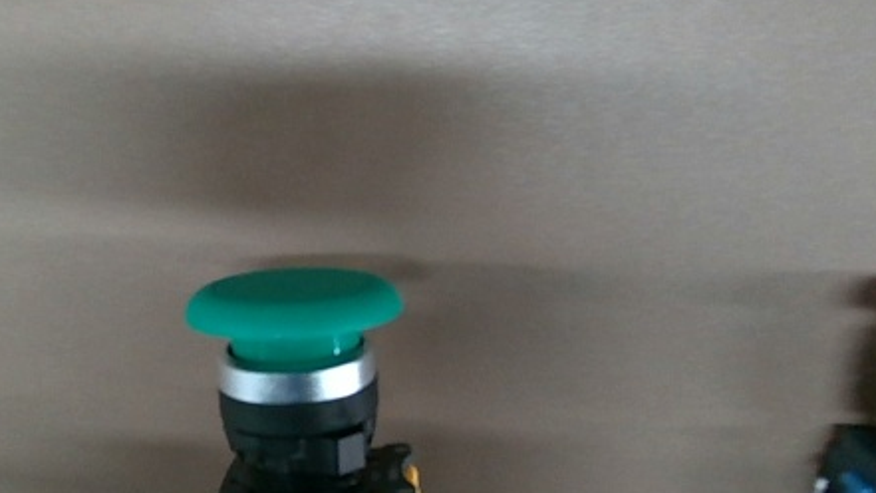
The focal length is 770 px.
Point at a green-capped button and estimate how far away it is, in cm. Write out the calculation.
Pixel: (291, 319)
Opposite edges: (187, 320), (392, 320)
Size in the image = 392 − 187 = 205 px
Real size ≈ 3.8 cm
Distance from the camera = focal length × real size / size in the image = 770 × 3.8 / 205 = 14.3 cm
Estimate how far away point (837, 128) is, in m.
0.167
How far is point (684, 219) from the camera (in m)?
0.173
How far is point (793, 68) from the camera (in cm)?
16.4
